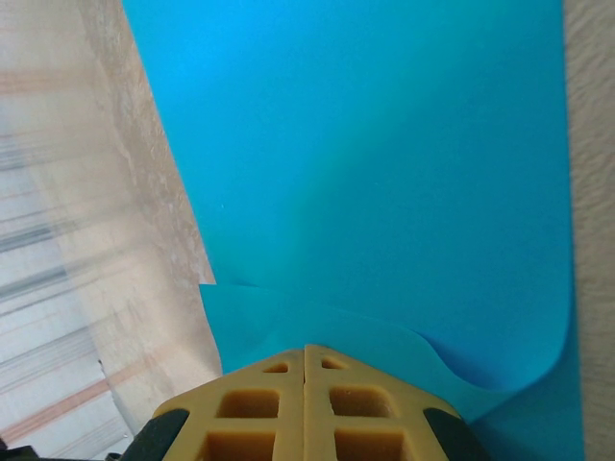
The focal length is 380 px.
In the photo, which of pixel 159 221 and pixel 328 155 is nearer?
pixel 328 155

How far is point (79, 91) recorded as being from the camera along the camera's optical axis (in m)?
0.178

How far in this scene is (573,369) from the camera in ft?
0.154

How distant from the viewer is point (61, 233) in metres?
0.458

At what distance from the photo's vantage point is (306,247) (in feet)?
0.268

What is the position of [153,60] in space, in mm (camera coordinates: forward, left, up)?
(103, 42, 46)

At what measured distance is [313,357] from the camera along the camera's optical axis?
83mm

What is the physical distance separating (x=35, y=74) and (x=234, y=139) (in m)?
0.240

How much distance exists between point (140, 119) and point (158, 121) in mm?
16

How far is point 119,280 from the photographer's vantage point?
0.846 ft

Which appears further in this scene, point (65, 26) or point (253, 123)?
point (65, 26)

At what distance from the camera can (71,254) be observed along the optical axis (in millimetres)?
444

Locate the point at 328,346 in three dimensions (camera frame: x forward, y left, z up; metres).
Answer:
(0.088, -0.005, -0.027)

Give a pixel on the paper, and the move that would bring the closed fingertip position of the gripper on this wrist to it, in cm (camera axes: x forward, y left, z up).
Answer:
(384, 144), offset (-3.6, -1.1, 4.7)

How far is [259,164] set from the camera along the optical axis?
3.29 inches

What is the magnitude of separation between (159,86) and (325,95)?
2.49 inches

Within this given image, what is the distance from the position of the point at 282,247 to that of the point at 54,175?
0.332 metres

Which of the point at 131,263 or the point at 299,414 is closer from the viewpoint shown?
the point at 299,414
